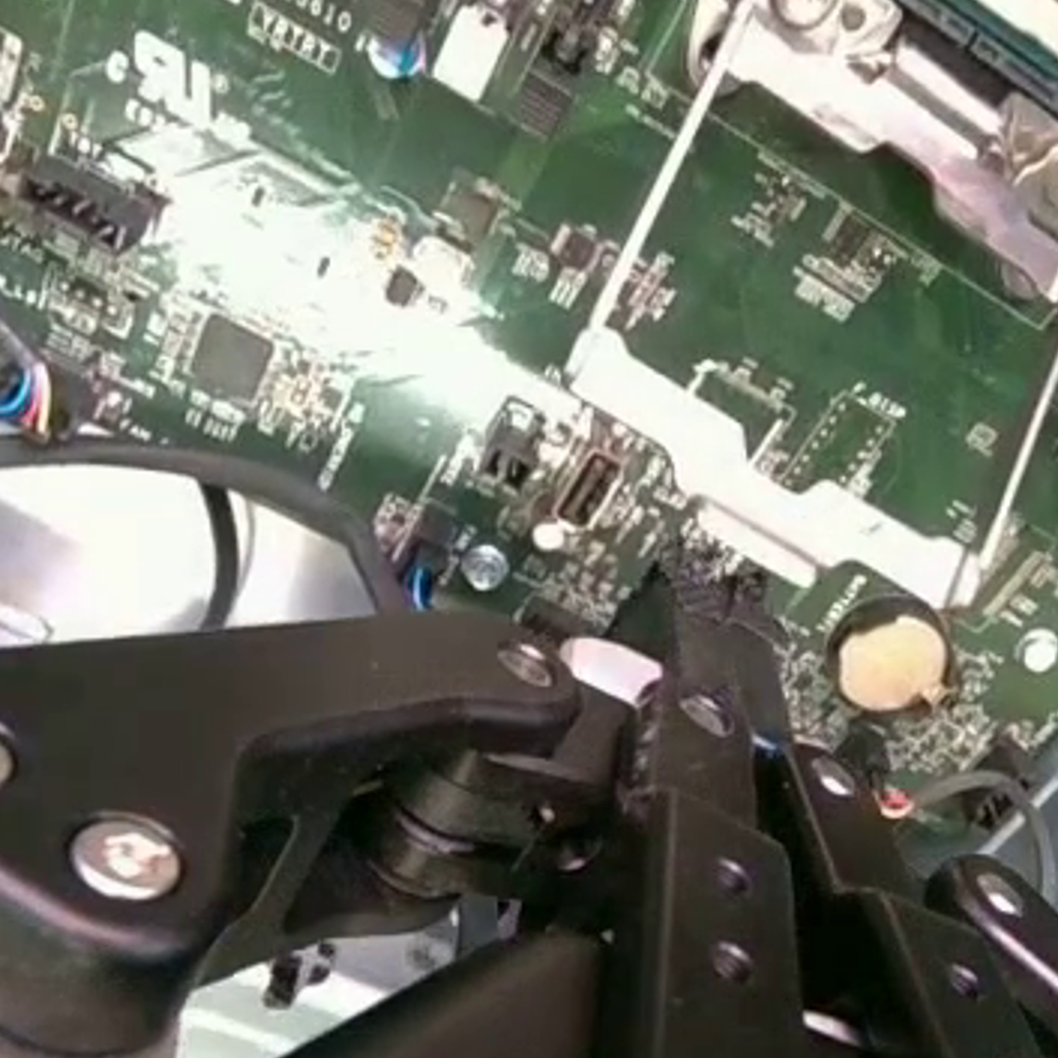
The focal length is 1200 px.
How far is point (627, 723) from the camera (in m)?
0.132
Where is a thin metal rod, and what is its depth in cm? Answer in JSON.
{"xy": [621, 277], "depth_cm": 17.7}
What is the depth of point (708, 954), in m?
0.083
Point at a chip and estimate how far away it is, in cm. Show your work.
Pixel: (235, 358)
Edge pixels: (214, 397), (243, 328)
Size in the image = sqrt((243 - 214)**2 + (397 - 328)**2) = 75 px
True size ~ 1.2 cm
Distance from the camera = focal length * true size / size in the image = 1200 * 1.2 / 75 = 19.2 cm
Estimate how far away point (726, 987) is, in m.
0.080
